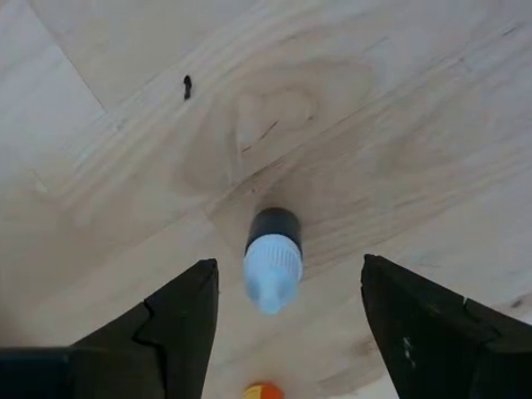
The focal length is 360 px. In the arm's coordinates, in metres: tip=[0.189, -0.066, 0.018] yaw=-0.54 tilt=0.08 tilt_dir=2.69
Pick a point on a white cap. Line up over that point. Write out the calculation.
White cap: pixel (273, 257)
Where the gripper would land: (286, 265)
Gap right in the image ≈ -0.004 m
Gap up in the image ≈ 0.005 m
Image right, in the arm's axes = (cos(yaw), sin(yaw)) = (cos(-0.54), sin(-0.54)) = (0.858, -0.514)
Image up, in the arm's axes = (-sin(yaw), cos(yaw)) = (0.514, 0.858)
Move = gap right · image right + gap up · image up = -0.004 · (0.858, -0.514) + 0.005 · (0.514, 0.858) = (-0.001, 0.006) m
Goal = tip + move = (0.189, -0.066) + (-0.001, 0.006) = (0.188, -0.060) m
Length of the move = √((-0.001)² + 0.006²) = 0.006 m
Lined up before moving (within 0.02 m)? 0.006 < 0.02, so yes
